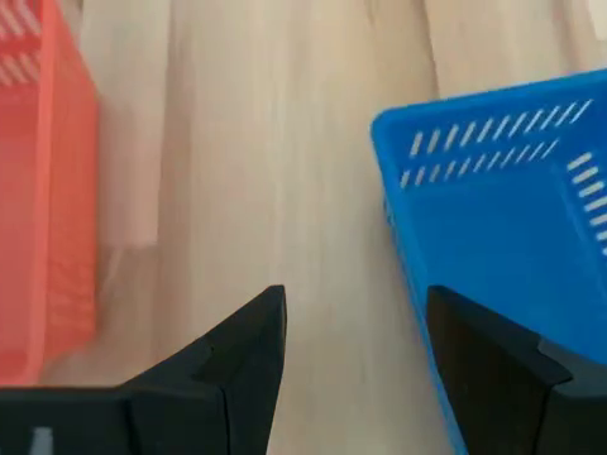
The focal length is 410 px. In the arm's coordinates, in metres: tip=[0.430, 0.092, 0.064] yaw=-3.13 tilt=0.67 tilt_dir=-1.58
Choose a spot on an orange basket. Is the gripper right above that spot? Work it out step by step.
Orange basket: pixel (10, 109)
Going straight down, the gripper lands at: (345, 324)
Offset right in the image ≈ -0.163 m
Offset up in the image ≈ 0.101 m
Image right, in the arm's axes = (cos(yaw), sin(yaw)) = (cos(-3.13), sin(-3.13)) = (-1.000, -0.012)
Image up, in the arm's axes = (-sin(yaw), cos(yaw)) = (0.012, -1.000)
Move = offset right × image right + offset up × image up = -0.163 × (-1.000, -0.012) + 0.101 × (0.012, -1.000) = (0.164, -0.099) m
Target = tip + move = (0.430, 0.092) + (0.164, -0.099) = (0.594, -0.007) m
Length of the move = √(0.164² + (-0.099)²) = 0.192 m
Lined up (within 0.02 m)? 0.192 ≥ 0.02, so no
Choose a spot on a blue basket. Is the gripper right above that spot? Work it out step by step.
Blue basket: pixel (558, 201)
Going straight down, the gripper lands at: (345, 324)
Offset right in the image ≈ 0.104 m
Offset up in the image ≈ 0.058 m
Image right, in the arm's axes = (cos(yaw), sin(yaw)) = (cos(-3.13), sin(-3.13)) = (-1.000, -0.012)
Image up, in the arm's axes = (-sin(yaw), cos(yaw)) = (0.012, -1.000)
Move = offset right × image right + offset up × image up = 0.104 × (-1.000, -0.012) + 0.058 × (0.012, -1.000) = (-0.103, -0.059) m
Target = tip + move = (0.430, 0.092) + (-0.103, -0.059) = (0.327, 0.033) m
Length of the move = √((-0.103)² + (-0.059)²) = 0.119 m
Lined up (within 0.02 m)? 0.119 ≥ 0.02, so no
